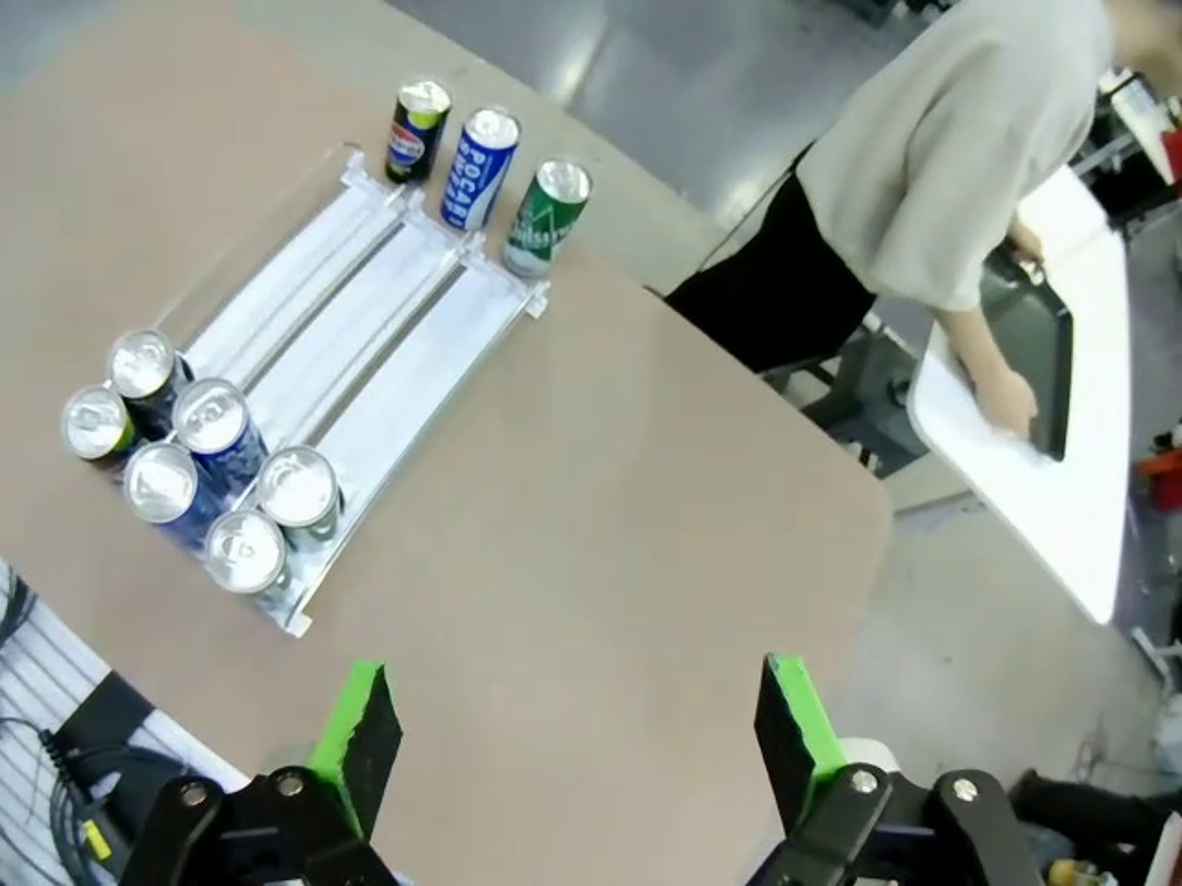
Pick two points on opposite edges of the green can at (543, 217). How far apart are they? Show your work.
True span ≈ 4.7 cm
Edge pixels: (521, 206), (569, 230)
Apparent span = sqrt((569 - 521)^2 + (230 - 206)^2) = 54 px
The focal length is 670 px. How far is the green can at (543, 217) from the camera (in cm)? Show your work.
Distance from the camera = focal length * true span / apparent span = 670 * 4.7 / 54 = 58.3 cm
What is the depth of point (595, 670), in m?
0.57
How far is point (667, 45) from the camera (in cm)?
214.1
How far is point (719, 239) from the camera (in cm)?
194.4
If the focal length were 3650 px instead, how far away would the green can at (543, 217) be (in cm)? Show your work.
Distance from the camera = focal length * true span / apparent span = 3650 * 4.7 / 54 = 317.7 cm
